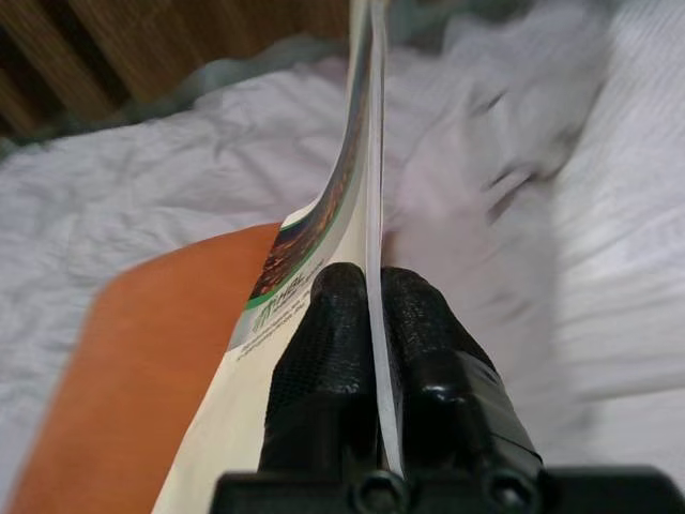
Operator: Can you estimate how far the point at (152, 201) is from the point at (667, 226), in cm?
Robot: Looks like 66.3cm.
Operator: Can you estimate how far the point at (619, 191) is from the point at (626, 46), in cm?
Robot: Looks like 35.0cm.
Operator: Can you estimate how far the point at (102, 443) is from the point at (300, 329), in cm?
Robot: Looks like 25.5cm.
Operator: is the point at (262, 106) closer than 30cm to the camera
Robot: nope
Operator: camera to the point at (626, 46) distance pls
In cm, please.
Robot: Around 66.8cm.
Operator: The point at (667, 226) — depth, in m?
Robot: That's 0.416m.
